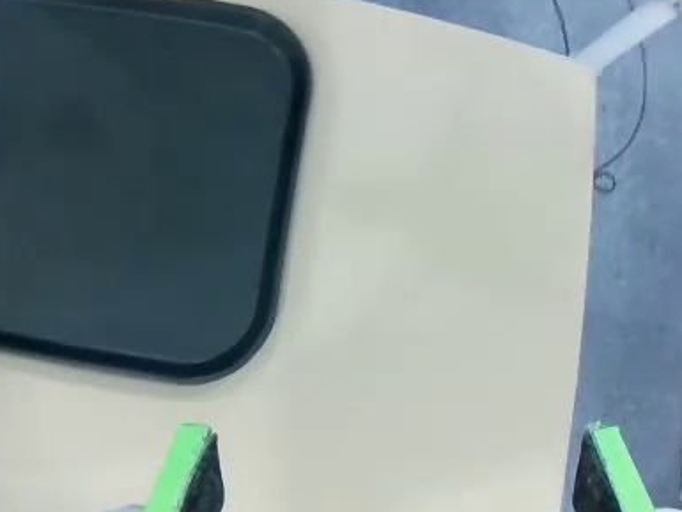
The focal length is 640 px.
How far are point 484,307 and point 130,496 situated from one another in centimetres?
28.8

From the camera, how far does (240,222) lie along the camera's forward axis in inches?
17.19

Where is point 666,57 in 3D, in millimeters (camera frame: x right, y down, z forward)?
(884, -547, 1537)

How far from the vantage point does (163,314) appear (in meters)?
0.420

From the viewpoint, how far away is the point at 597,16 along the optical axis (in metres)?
1.533

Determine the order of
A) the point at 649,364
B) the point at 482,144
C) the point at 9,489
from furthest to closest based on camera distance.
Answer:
the point at 649,364 > the point at 482,144 > the point at 9,489

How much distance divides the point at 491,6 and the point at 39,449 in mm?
1439

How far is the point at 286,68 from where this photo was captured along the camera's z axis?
0.456 meters

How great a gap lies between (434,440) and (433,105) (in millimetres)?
249

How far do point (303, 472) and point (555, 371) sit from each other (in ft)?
0.665

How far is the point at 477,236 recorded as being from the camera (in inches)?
18.39

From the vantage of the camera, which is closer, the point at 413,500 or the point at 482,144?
the point at 413,500

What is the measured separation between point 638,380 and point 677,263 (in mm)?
322

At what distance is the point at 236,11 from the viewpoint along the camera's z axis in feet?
1.460

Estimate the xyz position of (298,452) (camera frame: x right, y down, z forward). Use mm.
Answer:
(-31, 135, 428)

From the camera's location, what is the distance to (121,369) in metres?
0.402

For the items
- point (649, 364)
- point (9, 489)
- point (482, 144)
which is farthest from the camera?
point (649, 364)

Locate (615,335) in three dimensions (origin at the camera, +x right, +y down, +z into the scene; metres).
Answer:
(0.658, 0.195, 1.438)

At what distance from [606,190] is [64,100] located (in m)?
1.342

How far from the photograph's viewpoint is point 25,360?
404mm

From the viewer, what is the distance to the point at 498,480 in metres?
0.448

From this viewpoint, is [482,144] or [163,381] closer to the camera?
[163,381]
